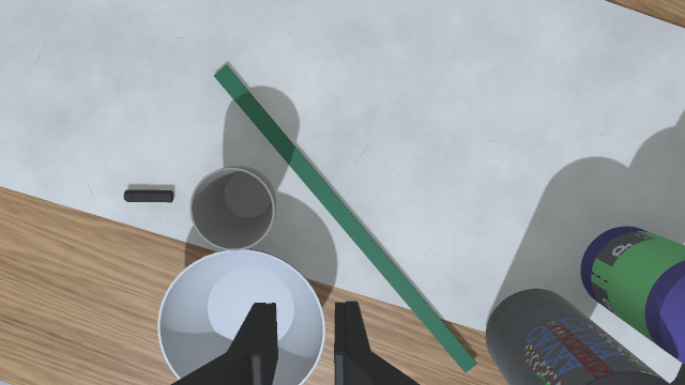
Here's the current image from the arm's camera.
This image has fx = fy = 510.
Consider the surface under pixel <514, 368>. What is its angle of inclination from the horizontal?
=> approx. 90 degrees
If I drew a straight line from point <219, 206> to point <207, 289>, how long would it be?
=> approx. 5.9 cm
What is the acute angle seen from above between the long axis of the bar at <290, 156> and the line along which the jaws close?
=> approx. 51 degrees
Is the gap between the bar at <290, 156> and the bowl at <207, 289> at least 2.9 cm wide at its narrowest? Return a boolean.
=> true
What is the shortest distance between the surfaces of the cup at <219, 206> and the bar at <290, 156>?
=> approx. 1.7 cm
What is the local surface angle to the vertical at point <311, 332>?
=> approx. 31 degrees
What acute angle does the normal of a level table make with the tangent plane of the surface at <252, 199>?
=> approx. 90 degrees
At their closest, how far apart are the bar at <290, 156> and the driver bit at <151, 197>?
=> approx. 7.0 cm
